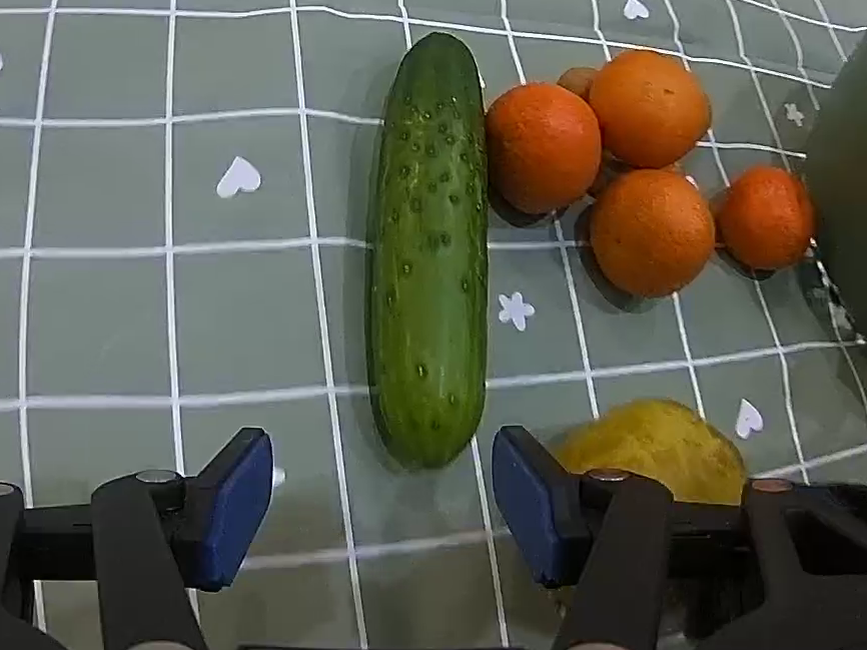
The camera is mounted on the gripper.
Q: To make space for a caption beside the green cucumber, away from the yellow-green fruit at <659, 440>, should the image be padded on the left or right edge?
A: left
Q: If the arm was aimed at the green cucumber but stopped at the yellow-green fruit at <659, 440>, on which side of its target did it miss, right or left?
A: right
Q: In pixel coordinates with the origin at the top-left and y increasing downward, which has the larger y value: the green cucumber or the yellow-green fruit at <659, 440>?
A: the yellow-green fruit
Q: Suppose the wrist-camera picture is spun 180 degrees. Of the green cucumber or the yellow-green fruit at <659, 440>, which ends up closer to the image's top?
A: the yellow-green fruit
